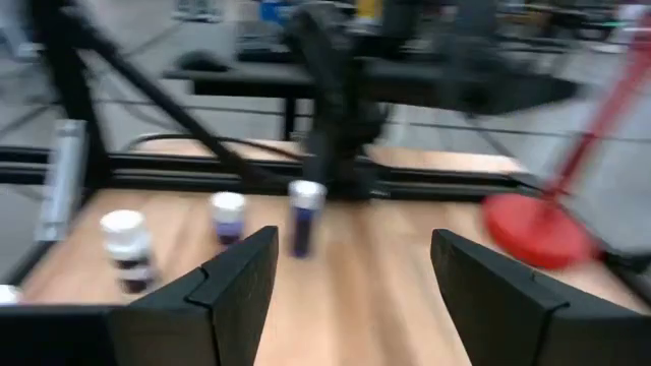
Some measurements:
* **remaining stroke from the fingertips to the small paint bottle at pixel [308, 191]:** 0.25 meters
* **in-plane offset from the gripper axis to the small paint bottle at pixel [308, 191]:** Left by 0.03 meters, down by 0.08 meters
